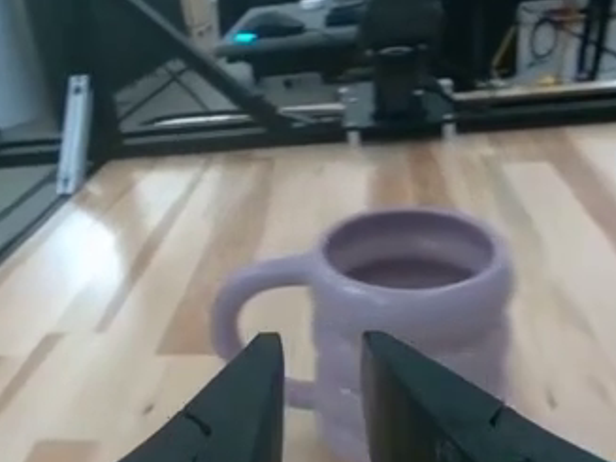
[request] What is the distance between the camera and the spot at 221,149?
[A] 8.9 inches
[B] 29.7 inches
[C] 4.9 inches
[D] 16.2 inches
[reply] B
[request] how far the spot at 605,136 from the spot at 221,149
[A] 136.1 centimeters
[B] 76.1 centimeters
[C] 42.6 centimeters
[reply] C
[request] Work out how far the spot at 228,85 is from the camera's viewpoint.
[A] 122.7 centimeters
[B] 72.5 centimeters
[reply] B
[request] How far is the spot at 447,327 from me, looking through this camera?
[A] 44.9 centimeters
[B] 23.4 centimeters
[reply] B
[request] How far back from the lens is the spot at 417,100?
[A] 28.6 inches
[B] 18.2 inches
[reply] A
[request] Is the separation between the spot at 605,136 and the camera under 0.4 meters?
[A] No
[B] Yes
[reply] A
